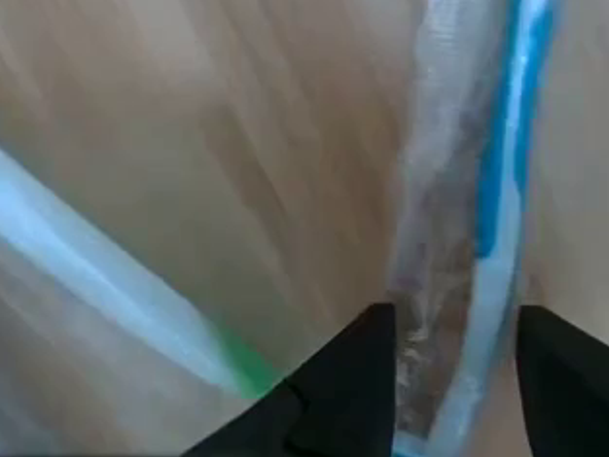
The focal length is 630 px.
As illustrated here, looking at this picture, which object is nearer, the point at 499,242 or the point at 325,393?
the point at 325,393

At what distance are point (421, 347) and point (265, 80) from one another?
54mm

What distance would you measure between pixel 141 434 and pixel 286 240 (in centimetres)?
4.4

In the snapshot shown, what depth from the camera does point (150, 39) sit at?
107 mm

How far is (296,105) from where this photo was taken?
107 mm

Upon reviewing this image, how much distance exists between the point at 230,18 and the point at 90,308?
5.5cm

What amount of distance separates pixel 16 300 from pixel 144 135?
36 mm

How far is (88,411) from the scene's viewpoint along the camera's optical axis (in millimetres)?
119

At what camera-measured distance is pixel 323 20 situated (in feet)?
0.343

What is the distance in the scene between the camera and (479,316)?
111mm

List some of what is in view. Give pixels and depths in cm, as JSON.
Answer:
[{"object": "wrapped blue toothbrush", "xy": [499, 162], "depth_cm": 10.7}]

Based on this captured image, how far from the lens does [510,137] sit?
0.106 meters

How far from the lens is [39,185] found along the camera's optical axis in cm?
10.9

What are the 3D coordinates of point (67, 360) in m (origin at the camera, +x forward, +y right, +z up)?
(0.117, -0.041, -0.023)

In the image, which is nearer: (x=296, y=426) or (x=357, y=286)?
(x=296, y=426)

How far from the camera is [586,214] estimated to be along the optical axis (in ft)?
0.354

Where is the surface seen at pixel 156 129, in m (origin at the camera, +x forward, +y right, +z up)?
(0.109, -0.024, 0.016)
